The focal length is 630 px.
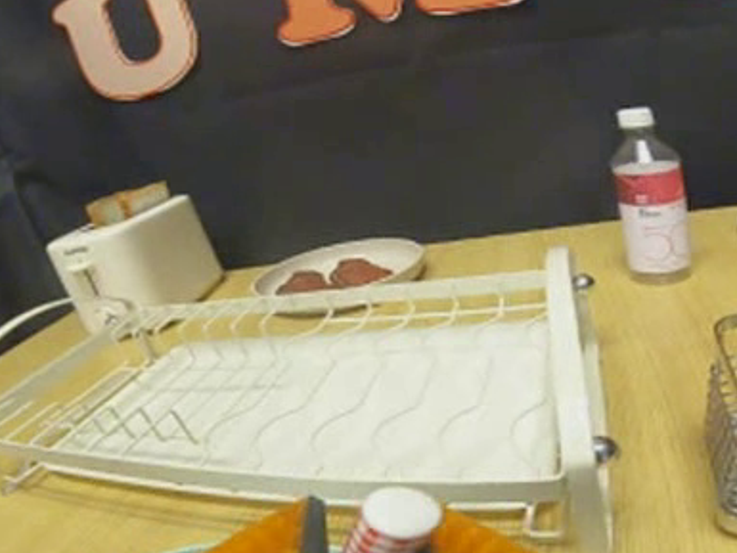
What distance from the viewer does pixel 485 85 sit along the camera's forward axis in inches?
29.98

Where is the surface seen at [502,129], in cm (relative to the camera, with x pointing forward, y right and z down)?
(78.1, 17.5, -22.0)

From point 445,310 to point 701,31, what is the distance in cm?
52.4

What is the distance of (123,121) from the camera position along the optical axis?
945 millimetres

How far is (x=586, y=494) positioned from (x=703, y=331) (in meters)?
0.287

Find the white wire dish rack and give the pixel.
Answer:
[324,406]

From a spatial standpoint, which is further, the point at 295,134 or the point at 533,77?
the point at 295,134

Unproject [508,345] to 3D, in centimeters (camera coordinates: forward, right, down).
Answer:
(46.7, 10.7, 6.0)

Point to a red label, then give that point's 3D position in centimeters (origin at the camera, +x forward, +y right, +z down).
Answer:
[651, 198], at (50.5, 24.7, -7.9)

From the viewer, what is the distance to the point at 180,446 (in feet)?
1.444

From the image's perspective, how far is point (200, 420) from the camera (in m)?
0.478

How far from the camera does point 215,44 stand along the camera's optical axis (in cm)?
83.7

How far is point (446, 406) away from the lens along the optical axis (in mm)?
422

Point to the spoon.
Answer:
[387,530]

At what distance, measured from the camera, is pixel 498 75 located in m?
0.751

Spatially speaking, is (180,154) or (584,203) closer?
(584,203)

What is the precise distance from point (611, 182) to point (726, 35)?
0.916ft

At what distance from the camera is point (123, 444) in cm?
45.4

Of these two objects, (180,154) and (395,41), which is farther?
(180,154)

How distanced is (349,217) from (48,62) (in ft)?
2.051

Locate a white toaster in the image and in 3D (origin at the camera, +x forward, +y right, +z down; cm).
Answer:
(134,255), at (68.0, -26.6, -2.9)
